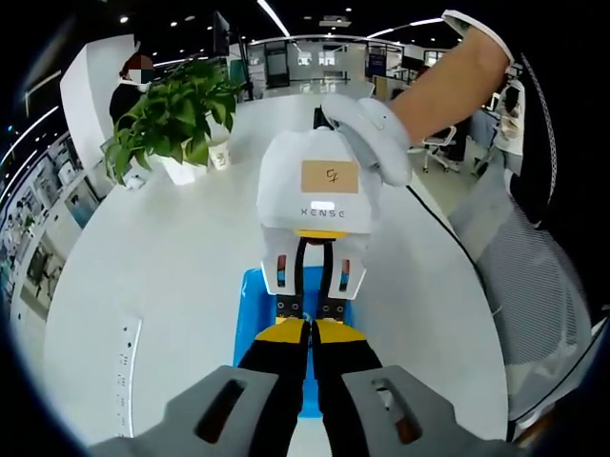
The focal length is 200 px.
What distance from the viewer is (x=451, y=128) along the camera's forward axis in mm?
1400

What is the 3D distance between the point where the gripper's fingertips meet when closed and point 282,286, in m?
0.06

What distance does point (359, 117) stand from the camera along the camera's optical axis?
82mm

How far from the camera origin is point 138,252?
12.72 inches

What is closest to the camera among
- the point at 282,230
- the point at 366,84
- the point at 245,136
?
the point at 282,230

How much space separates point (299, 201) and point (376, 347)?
216 millimetres

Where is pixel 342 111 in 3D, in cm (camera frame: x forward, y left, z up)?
(8.5, -1.6, 5.8)

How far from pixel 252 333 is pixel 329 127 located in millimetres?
225

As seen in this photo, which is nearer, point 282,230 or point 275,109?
point 282,230

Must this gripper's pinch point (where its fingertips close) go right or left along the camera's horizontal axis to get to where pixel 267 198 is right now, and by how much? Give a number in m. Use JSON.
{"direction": "left", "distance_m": 0.024}

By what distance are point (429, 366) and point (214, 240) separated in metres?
0.39

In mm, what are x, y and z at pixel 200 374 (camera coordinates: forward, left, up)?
(182, 140, -186)

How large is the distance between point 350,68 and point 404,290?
565.4 centimetres

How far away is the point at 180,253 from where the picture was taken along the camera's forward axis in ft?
1.05

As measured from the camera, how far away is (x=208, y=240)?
1.117ft

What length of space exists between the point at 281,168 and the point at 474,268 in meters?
0.36

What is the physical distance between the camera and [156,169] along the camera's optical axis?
60.3 centimetres

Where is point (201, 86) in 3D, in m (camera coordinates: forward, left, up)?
(0.341, 0.260, 0.348)

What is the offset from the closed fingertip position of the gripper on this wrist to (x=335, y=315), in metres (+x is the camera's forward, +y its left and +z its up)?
(0.045, -0.019, -0.014)

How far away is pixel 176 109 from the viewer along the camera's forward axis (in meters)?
0.29

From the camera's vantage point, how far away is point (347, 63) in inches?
148.88

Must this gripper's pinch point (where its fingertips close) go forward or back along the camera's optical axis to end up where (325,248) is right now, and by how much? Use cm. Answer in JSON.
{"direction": "forward", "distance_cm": 5.2}

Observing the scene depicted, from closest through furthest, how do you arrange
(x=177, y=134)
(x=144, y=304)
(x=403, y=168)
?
(x=403, y=168) → (x=144, y=304) → (x=177, y=134)

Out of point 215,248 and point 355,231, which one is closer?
point 355,231

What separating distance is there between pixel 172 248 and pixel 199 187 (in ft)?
0.68

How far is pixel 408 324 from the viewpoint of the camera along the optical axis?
0.22 meters

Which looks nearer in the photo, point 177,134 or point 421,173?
point 177,134
